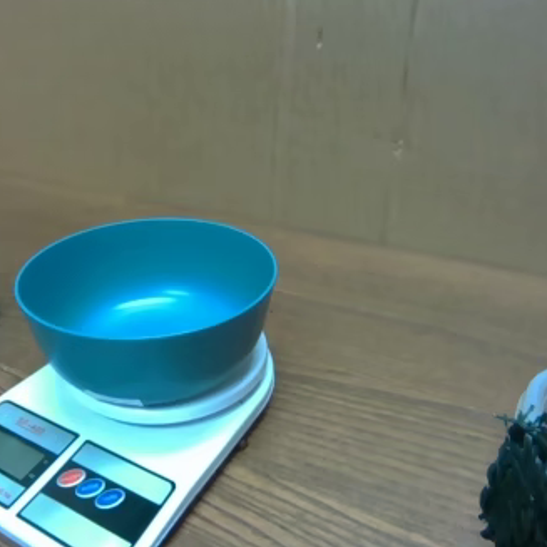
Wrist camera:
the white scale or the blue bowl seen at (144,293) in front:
the white scale
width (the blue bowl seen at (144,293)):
0.13 meters
